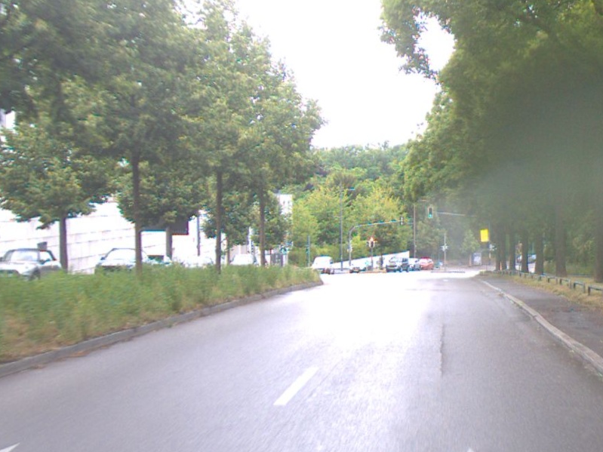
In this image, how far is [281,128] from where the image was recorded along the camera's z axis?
33.7 metres

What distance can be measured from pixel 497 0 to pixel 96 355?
11749mm

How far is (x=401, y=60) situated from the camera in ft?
78.1

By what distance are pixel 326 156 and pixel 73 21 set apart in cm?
2560

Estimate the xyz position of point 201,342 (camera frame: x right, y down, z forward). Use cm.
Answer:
(-140, 159, 1761)

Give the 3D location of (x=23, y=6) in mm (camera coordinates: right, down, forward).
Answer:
(-3750, -2851, 17183)

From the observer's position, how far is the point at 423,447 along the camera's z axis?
8.69m

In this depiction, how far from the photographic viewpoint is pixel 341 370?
44.5ft

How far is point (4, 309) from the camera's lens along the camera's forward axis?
47.4 feet

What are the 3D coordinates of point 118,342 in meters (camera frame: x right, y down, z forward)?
(-2.59, 1.58, 17.86)

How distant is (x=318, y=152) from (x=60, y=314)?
2490 centimetres

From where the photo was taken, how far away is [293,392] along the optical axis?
464 inches

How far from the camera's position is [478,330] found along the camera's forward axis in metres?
19.5

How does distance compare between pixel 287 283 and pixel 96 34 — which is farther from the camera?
pixel 287 283

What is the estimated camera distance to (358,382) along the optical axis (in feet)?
40.7

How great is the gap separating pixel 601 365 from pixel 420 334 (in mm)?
5230

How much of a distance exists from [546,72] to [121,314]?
36.1ft

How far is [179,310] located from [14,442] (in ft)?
43.8

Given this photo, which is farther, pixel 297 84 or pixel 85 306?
pixel 297 84

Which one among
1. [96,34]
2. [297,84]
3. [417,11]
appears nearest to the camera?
[96,34]

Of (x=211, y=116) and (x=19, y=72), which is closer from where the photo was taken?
(x=19, y=72)

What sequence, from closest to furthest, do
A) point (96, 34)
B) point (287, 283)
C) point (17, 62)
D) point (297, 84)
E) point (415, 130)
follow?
point (96, 34), point (17, 62), point (297, 84), point (287, 283), point (415, 130)

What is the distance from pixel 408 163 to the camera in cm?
7187
